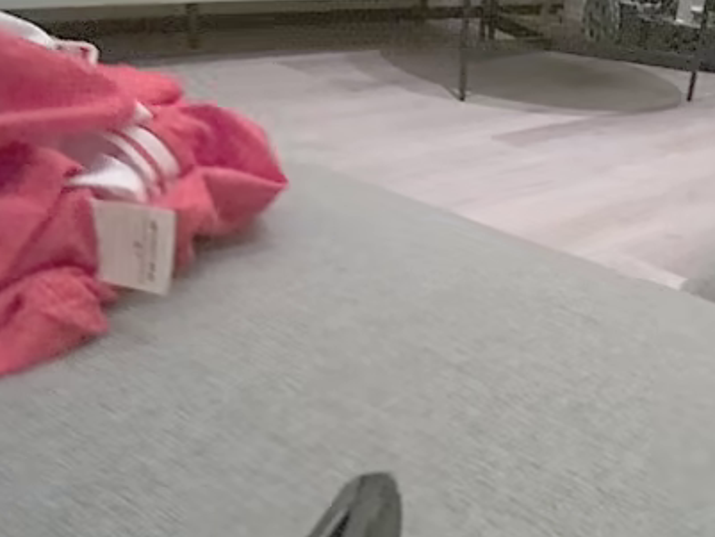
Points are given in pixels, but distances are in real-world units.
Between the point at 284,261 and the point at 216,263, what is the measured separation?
2.4 cm

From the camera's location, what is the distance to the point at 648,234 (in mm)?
1440

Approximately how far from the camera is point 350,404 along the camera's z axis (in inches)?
9.78

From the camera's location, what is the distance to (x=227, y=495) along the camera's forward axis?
0.21 metres

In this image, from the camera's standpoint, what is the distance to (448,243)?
37.3 cm

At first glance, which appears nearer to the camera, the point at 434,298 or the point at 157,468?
the point at 157,468

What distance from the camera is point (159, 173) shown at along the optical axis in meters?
0.33

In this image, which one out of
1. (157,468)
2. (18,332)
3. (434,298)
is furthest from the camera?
(434,298)

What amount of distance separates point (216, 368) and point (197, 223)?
72mm

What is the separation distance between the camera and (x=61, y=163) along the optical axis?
299mm

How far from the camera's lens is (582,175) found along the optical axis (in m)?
1.72

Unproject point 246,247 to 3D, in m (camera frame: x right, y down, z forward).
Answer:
(-0.040, -0.007, 0.359)

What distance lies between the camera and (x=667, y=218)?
151.1cm

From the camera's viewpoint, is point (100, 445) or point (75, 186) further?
point (75, 186)

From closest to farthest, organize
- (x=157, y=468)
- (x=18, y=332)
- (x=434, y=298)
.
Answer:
(x=157, y=468) → (x=18, y=332) → (x=434, y=298)

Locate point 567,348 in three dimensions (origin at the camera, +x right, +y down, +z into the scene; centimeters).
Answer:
(6.8, 2.6, 28.3)

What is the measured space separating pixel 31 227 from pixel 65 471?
0.293 feet

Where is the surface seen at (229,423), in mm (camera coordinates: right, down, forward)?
(-32, 41, 241)

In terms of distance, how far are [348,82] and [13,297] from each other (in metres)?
2.06

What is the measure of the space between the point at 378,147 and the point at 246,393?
1585 millimetres

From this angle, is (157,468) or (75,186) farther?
(75,186)

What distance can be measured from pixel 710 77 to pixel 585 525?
9.292 feet

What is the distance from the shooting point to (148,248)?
0.952 ft
